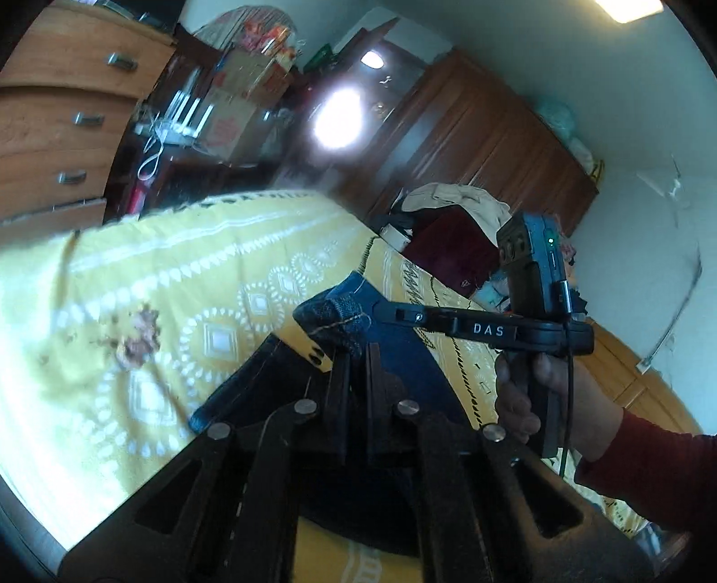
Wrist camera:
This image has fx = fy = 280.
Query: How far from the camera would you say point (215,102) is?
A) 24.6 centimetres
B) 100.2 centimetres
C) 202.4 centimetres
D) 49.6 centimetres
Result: B)
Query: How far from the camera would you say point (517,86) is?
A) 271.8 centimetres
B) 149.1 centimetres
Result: B)
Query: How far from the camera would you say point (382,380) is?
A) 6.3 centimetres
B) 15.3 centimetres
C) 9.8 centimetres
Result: C)
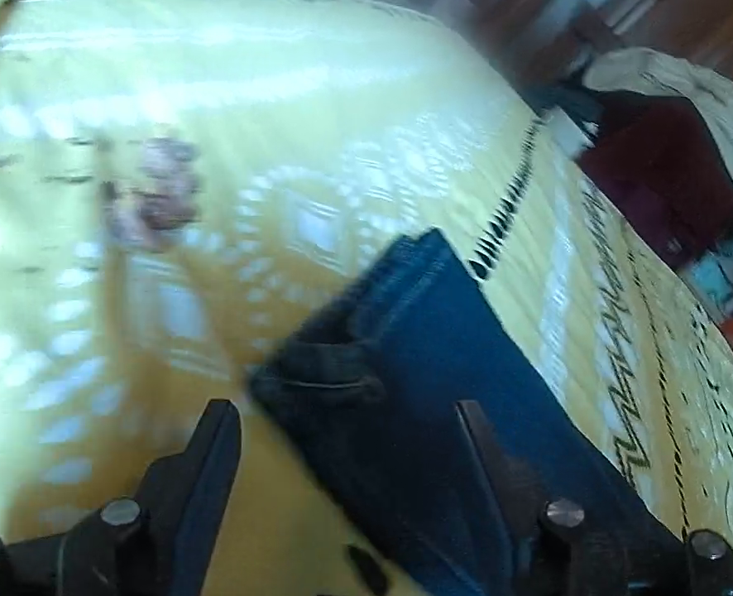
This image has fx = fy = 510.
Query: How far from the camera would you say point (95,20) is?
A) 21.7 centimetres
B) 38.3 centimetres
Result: A)
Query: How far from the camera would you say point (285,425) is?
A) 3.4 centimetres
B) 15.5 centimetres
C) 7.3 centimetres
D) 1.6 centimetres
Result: B)
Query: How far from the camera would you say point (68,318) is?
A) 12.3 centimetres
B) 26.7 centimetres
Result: A)
